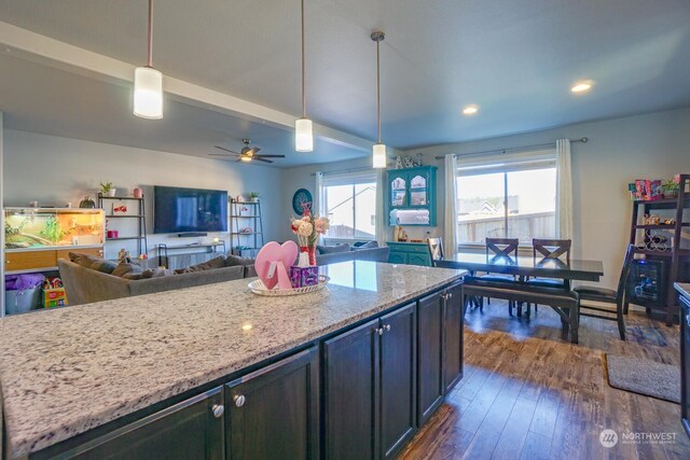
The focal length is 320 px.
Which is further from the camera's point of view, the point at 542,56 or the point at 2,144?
the point at 2,144

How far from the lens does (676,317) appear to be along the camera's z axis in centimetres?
380

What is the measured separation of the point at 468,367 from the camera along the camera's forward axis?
279cm

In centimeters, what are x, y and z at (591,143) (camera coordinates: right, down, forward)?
(354, -124, 466)

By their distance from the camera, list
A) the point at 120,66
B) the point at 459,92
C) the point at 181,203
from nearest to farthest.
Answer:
the point at 120,66 → the point at 459,92 → the point at 181,203

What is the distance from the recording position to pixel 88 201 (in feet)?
16.8

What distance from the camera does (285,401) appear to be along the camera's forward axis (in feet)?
3.59

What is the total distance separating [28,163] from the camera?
4840 mm

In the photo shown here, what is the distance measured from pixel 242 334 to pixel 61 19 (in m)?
2.61

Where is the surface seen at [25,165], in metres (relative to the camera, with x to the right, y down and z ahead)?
(-4.75, -0.96, 4.82)

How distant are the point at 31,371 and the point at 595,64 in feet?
13.6

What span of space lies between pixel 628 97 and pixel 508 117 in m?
1.23

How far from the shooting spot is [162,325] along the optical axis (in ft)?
4.03

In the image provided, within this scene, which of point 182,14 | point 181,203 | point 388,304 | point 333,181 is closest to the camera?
point 388,304

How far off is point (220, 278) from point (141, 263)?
11.7 feet

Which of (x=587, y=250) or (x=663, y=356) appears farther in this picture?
(x=587, y=250)

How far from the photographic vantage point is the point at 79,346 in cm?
104

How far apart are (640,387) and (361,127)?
419 cm

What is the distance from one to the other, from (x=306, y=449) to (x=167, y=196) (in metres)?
6.12

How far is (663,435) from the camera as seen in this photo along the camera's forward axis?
1912 millimetres

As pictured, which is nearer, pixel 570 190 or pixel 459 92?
pixel 459 92

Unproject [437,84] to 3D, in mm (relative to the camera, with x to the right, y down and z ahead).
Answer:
(945, -1491, 3318)

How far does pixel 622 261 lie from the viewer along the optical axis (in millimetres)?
4496
